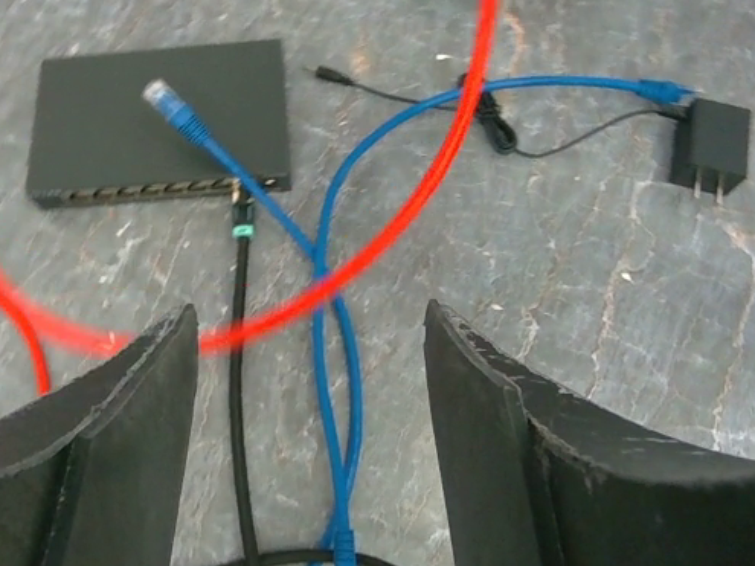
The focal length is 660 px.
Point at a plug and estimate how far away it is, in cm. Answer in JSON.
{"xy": [713, 130], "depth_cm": 39.1}
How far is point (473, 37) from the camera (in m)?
0.456
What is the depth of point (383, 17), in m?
0.466
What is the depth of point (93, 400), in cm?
9.1
